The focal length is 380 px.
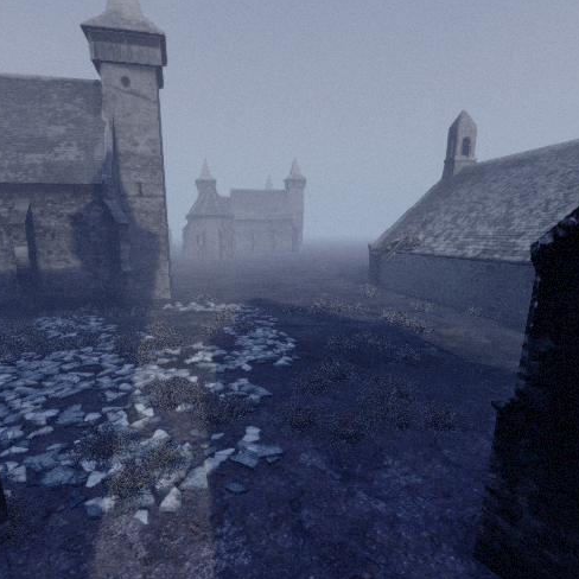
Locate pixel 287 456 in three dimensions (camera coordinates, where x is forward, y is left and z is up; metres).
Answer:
(7.15, 0.05, -3.26)

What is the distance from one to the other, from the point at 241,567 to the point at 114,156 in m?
22.9

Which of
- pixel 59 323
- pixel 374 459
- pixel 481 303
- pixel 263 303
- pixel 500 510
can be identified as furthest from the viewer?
pixel 263 303

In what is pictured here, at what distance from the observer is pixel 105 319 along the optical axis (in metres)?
18.8

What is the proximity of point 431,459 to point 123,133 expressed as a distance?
2387cm

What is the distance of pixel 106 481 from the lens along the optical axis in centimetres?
626

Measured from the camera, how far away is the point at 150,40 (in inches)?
886

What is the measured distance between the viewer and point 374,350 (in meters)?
13.9

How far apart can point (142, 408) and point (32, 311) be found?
49.3ft

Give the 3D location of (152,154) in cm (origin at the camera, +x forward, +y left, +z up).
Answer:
(2362, 847, 816)

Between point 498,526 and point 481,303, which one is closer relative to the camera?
point 498,526

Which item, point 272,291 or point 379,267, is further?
point 379,267

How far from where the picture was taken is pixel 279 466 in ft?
22.3

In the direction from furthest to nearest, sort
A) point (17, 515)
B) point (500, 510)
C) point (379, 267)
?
1. point (379, 267)
2. point (17, 515)
3. point (500, 510)

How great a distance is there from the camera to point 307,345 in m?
14.5

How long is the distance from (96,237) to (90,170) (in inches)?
143

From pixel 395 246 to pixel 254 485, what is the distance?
24.1 m

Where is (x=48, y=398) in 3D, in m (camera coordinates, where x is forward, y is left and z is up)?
(9.60, 6.42, -2.90)

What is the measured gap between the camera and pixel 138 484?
5907 mm

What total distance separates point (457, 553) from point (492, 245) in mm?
18257

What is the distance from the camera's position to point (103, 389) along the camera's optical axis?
33.3ft

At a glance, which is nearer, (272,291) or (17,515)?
(17,515)

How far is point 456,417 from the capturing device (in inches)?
333
